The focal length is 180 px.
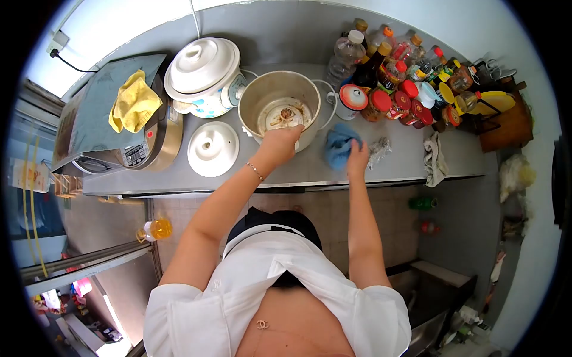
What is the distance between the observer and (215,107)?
48.8cm

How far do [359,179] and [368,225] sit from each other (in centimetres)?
11.7

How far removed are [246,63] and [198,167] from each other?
42.2 cm

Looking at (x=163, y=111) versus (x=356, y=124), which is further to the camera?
(x=356, y=124)

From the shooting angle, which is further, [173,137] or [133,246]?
[133,246]

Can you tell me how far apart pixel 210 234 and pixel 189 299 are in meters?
0.158

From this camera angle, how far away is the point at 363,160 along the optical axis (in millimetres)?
433

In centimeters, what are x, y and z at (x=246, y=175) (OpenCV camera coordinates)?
(-7.7, -1.3, 33.9)

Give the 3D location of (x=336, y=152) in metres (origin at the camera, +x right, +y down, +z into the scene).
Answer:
(0.132, -0.080, 0.476)

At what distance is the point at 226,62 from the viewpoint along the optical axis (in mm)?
391

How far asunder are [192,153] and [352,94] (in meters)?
0.530

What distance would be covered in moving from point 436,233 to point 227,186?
1.682 metres

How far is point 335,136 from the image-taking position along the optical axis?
1.575ft

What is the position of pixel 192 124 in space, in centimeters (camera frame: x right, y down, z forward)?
(-32.9, -20.1, 55.5)

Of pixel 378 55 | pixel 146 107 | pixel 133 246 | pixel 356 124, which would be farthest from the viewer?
pixel 133 246

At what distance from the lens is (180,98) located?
0.409 meters

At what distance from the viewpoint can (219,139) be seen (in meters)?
0.523

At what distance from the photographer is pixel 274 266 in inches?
9.28

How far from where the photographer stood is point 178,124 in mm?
470

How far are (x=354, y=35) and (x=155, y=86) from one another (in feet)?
1.795

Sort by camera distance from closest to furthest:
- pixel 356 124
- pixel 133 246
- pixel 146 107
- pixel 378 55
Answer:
pixel 146 107 < pixel 378 55 < pixel 356 124 < pixel 133 246

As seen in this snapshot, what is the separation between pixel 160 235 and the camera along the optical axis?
1.207 meters
